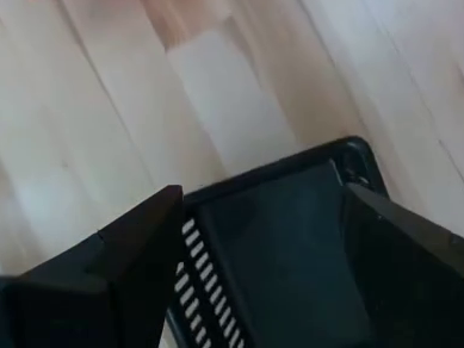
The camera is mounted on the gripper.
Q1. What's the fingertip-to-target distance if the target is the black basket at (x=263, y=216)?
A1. ~11.5 centimetres.

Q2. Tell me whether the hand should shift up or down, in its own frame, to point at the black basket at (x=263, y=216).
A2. Down.

